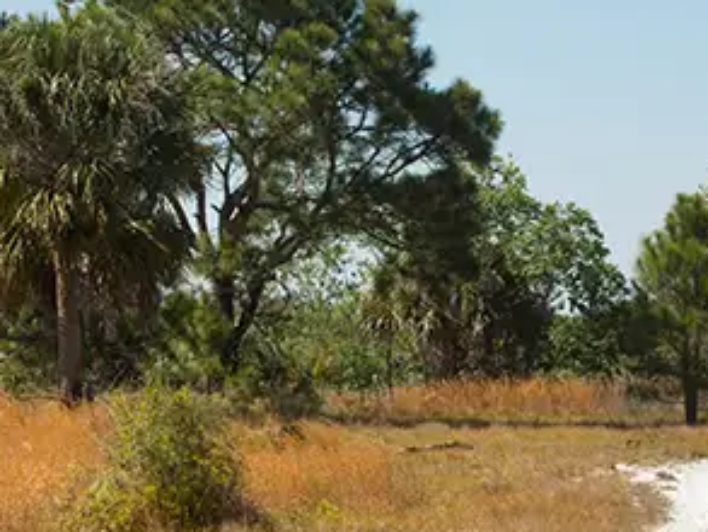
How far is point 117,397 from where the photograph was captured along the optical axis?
14.9 metres

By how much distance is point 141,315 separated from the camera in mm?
25922

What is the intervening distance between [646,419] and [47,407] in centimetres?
1883

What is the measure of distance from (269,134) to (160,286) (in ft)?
33.8

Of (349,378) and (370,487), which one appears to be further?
(349,378)

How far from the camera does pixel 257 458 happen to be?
59.4ft

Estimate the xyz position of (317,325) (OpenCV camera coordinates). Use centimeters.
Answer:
(-118, 193, 4714)

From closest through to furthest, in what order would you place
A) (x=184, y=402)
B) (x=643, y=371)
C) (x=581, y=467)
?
1. (x=184, y=402)
2. (x=581, y=467)
3. (x=643, y=371)

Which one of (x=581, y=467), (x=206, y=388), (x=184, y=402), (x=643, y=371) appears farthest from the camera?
(x=643, y=371)

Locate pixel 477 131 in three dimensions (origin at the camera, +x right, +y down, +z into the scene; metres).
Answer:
(3.10, -3.37, 36.90)

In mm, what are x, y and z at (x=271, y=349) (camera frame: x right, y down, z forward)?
(-1979, 2007, 34842)

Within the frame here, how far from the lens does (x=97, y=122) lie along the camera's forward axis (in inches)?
897

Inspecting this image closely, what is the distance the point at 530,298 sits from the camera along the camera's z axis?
43.6m

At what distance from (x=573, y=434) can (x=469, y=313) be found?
1412 cm

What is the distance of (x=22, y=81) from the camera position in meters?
22.3

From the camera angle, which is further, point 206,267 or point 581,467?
point 206,267

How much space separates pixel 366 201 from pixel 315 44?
13.4 ft

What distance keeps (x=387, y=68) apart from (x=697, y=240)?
28.7 ft

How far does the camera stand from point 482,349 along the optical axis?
140ft

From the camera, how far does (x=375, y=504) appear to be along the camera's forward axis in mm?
15779

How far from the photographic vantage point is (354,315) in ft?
155

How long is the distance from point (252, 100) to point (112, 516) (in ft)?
71.4
